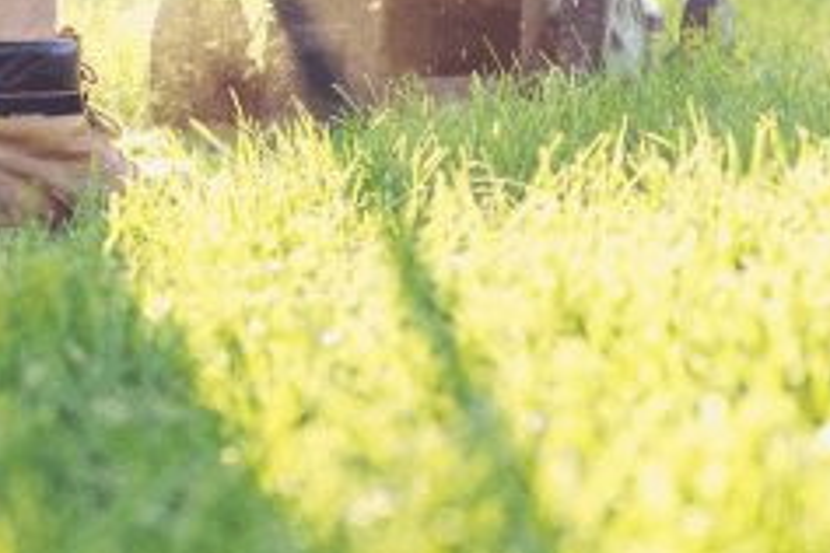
What's the distance between the leather work boot at (22, 138) and the mower wheel at (201, 54), in meters? Just the number.
0.57
How much farther from the viewer is the mower wheel at (201, 54) than the leather work boot at (22, 138), in meters? Just the number.
0.56
is the point at (29, 141) further away than 0.71 metres from cam
Yes or no?
yes
depth check: the point at (295, 89) beyond the point at (828, 386)? Yes or no?
yes
Quick one: depth of the point at (222, 89), in meters? Just the number.
2.35
Length of the straight line joining the point at (295, 89) and the point at (222, 89), in meters? Just the number.
0.08
What is the Euclidean distance between the point at (29, 141) and the point at (828, 386), in meters? Just the number.
0.74
